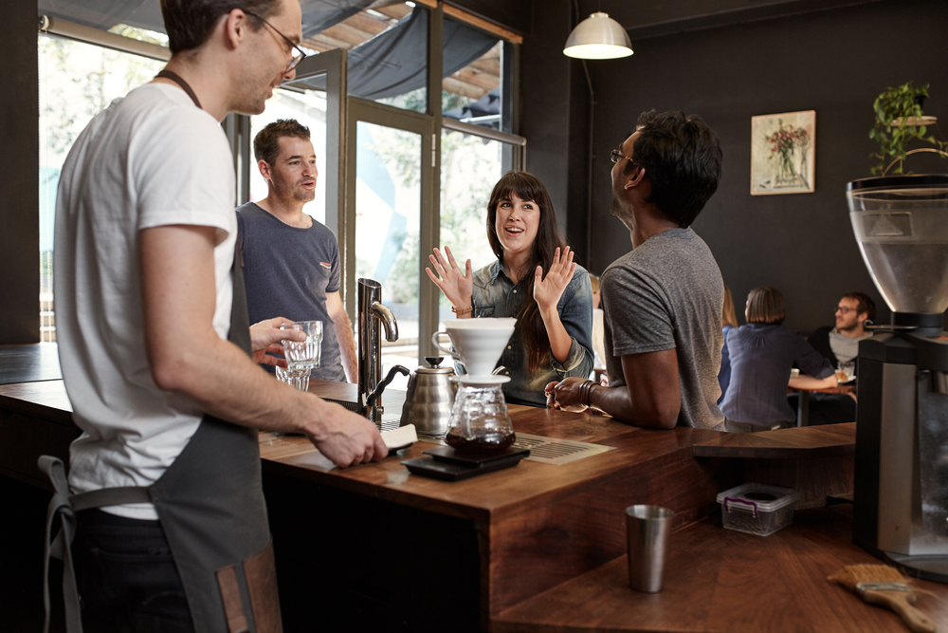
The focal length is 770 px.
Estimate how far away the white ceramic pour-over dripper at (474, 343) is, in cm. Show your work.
Endpoints: (432, 337), (510, 337)
Actual span: about 13.3 cm
Apparent span = 510 - 432 = 78 px
Depth = focal length * actual span / apparent span = 770 * 13.3 / 78 = 131.3 cm
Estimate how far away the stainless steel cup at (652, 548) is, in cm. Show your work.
Endpoints: (649, 505), (649, 593)
Actual span: about 13.6 cm
Apparent span = 593 - 505 = 88 px
Depth = focal length * actual span / apparent span = 770 * 13.6 / 88 = 119.0 cm
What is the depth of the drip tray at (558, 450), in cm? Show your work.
Endpoints: (515, 433), (614, 448)
Actual span: about 19.0 cm
Apparent span = sqrt((614 - 515)^2 + (448 - 433)^2) = 100 px
Depth = focal length * actual span / apparent span = 770 * 19.0 / 100 = 146.3 cm
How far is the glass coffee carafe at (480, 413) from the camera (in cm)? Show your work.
Endpoints: (480, 376), (480, 452)
Actual span: about 12.9 cm
Apparent span = 452 - 376 = 76 px
Depth = focal length * actual span / apparent span = 770 * 12.9 / 76 = 130.7 cm
